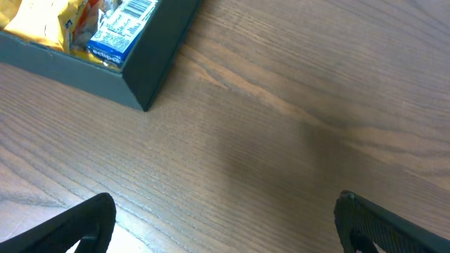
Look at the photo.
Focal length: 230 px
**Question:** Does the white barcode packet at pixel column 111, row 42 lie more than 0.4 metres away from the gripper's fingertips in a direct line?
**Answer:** nope

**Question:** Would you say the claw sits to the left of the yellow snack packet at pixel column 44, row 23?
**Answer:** nope

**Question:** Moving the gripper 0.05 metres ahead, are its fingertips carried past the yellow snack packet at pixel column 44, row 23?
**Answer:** nope

